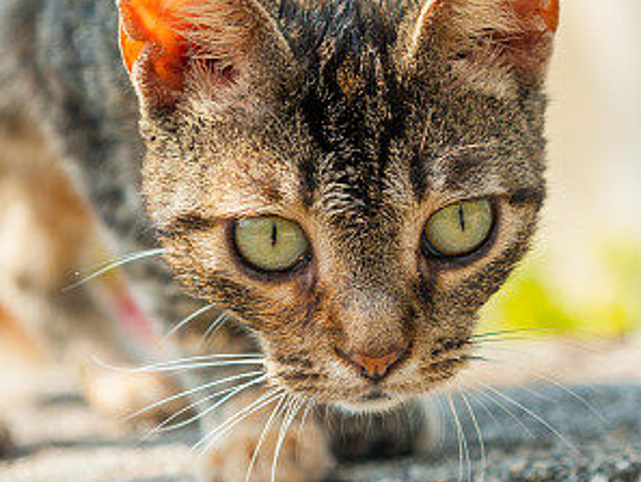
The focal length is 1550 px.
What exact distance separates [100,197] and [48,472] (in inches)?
15.8

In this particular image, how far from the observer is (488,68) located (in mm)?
1709

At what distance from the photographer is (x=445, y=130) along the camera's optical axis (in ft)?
5.41

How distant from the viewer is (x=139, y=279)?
2.02 metres

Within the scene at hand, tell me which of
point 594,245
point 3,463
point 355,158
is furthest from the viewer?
point 594,245

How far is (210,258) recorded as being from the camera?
1713 millimetres

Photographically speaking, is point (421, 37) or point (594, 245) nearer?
point (421, 37)

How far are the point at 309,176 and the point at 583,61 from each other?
5.29 m

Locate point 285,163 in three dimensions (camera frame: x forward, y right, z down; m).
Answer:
(1.63, -0.04, -0.08)

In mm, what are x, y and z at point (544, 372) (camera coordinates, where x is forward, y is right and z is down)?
(2576, 376, 221)

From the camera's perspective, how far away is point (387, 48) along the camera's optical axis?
1.64 meters

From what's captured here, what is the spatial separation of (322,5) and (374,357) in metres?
0.38

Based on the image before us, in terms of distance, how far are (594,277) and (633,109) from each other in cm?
112

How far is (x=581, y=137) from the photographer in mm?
6731

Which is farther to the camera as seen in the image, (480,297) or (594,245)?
(594,245)

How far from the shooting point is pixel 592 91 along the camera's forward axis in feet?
22.0

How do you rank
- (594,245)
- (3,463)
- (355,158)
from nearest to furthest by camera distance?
1. (355,158)
2. (3,463)
3. (594,245)

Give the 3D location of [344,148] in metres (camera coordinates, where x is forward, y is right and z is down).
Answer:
(1.61, 0.02, -0.10)

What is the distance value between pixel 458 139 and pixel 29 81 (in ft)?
2.51

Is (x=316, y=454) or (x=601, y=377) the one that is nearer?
(x=316, y=454)

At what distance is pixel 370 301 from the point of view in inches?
63.1

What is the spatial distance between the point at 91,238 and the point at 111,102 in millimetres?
980

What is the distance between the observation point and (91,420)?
262cm
